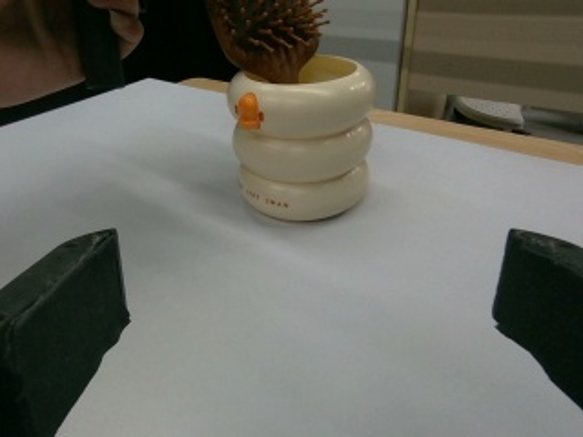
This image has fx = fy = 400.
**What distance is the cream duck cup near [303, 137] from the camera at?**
approximately 25 centimetres

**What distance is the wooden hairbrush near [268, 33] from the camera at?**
approximately 26 centimetres

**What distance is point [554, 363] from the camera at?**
approximately 8 centimetres

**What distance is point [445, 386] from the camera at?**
approximately 18 centimetres

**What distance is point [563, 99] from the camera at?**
approximately 122 centimetres

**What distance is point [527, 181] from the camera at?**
approximately 33 centimetres

